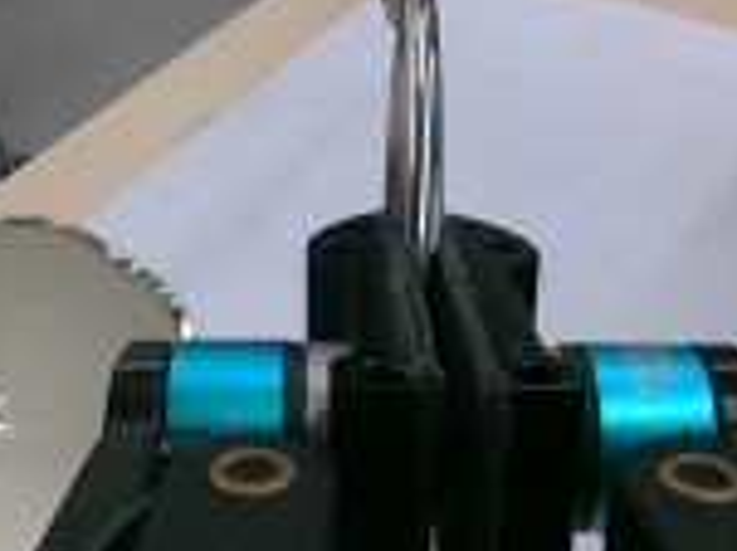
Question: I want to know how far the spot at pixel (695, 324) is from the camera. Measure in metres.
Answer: 0.465

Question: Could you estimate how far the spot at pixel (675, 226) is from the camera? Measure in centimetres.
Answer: 51.6

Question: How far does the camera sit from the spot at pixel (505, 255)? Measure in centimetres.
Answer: 11.0

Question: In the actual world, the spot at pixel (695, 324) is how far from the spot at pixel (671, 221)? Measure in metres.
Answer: 0.071

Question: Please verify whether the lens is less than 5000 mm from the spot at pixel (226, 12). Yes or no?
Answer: Yes

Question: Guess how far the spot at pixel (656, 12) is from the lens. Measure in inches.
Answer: 26.6

